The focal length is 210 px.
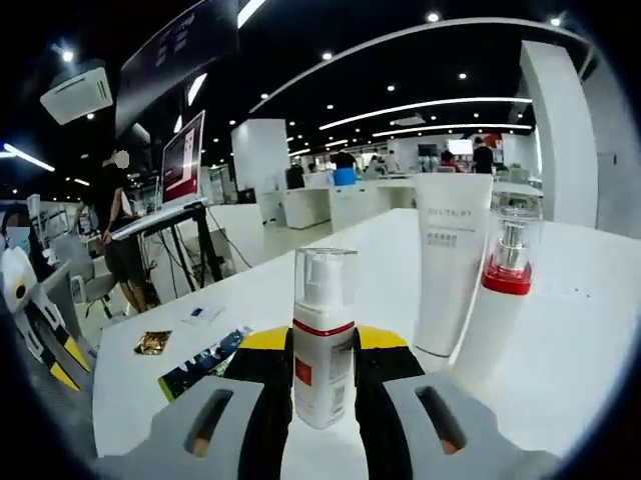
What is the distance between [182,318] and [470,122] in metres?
6.463

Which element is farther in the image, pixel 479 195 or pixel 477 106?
pixel 477 106

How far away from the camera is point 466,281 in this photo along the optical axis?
0.398 ft

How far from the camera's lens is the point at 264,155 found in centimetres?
426.7

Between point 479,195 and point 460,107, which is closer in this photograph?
point 479,195

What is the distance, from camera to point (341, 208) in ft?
9.768

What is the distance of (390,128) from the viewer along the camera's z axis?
16.822 feet

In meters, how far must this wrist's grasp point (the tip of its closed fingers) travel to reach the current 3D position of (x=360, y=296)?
0.207

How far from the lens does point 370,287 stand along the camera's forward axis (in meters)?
0.344

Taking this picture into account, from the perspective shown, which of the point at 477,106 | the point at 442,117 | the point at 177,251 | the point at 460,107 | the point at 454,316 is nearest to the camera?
the point at 454,316

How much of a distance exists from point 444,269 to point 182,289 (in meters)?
1.892

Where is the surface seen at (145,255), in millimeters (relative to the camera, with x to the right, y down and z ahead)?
(-1414, 155, 1257)

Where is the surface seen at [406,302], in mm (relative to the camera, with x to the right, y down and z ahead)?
(124, 98, 286)

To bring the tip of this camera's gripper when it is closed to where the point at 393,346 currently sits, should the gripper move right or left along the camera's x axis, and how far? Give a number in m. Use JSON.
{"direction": "right", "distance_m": 0.021}

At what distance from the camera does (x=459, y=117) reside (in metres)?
4.153

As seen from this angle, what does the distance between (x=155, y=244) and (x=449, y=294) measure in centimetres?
183.0

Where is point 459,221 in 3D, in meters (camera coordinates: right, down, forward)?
(0.091, -0.010, 0.120)

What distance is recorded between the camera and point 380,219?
0.803m

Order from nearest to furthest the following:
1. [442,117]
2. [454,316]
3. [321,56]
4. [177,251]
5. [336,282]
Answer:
[336,282] → [454,316] → [177,251] → [321,56] → [442,117]

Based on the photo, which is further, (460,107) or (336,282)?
(460,107)

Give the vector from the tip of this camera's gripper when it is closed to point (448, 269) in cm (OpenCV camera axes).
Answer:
(7.7, -3.2, 0.1)

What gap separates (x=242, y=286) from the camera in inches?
15.97

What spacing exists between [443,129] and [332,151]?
319.7cm

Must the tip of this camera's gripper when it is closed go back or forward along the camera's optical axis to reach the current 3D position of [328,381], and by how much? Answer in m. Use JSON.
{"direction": "back", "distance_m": 0.028}

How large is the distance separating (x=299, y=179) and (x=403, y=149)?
3.181 metres

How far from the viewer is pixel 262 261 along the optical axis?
2.101m

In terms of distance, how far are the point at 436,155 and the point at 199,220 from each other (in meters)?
5.577
